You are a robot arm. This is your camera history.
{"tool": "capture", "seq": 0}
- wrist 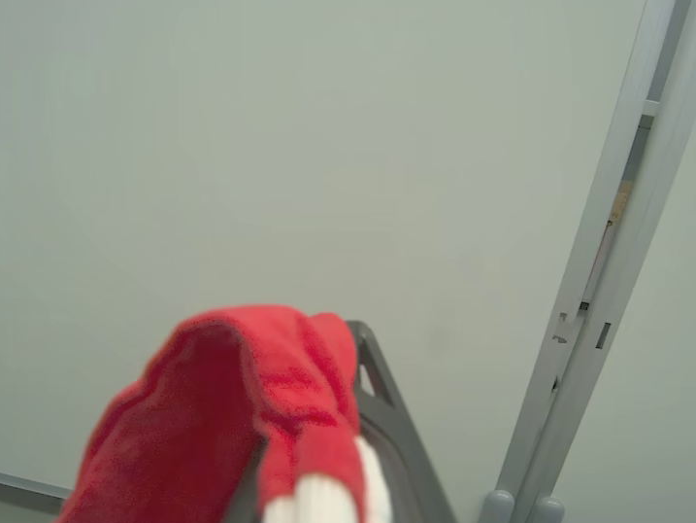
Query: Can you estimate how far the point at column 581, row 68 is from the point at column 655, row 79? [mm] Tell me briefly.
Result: I get 81 mm.
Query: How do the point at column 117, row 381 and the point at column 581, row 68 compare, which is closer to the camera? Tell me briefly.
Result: The point at column 581, row 68 is closest.
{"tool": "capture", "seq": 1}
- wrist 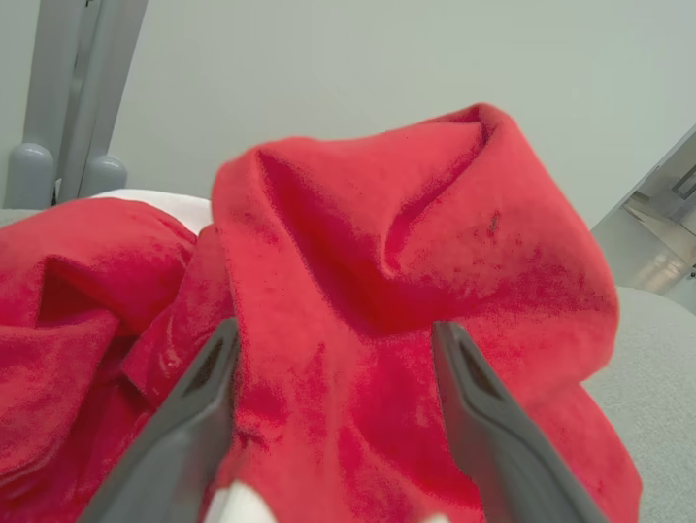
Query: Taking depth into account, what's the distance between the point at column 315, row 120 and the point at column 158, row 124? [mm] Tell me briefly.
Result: It comes to 184 mm.
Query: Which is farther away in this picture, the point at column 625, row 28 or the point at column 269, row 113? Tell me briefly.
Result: Probably the point at column 625, row 28.
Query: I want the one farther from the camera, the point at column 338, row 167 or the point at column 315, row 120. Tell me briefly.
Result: The point at column 315, row 120, I'd say.
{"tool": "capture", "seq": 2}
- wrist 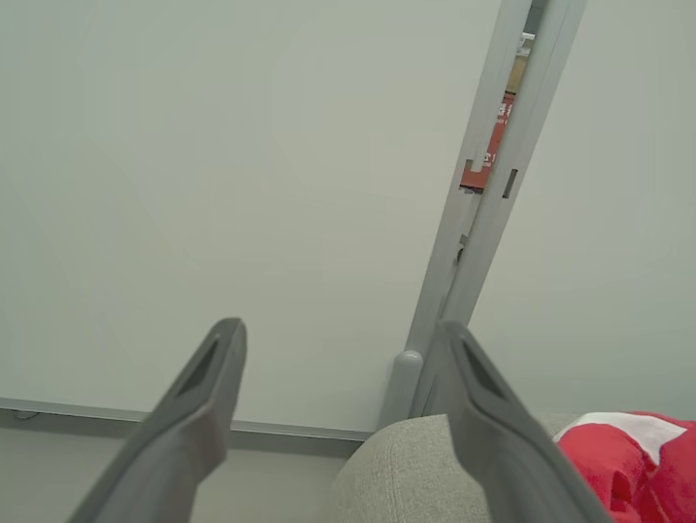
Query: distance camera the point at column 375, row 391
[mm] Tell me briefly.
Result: 691 mm, roughly.
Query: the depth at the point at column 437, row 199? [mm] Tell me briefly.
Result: Roughly 586 mm.
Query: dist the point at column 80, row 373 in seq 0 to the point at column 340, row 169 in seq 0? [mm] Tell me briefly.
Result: I get 470 mm.
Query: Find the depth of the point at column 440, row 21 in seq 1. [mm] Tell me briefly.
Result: 572 mm from the camera.
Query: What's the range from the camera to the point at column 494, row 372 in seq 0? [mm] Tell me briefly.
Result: Looks like 623 mm.
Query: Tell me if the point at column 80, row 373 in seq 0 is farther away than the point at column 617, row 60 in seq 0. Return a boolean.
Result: True
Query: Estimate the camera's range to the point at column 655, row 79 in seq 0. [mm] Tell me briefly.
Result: Close to 542 mm.
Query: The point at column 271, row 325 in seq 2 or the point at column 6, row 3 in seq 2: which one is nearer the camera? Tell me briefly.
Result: That's the point at column 6, row 3 in seq 2.
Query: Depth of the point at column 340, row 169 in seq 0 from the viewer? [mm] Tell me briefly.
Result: I'd say 578 mm.
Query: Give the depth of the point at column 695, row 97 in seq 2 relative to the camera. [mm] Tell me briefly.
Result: The depth is 559 mm.
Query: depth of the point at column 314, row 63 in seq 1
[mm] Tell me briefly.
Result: Estimated at 543 mm.
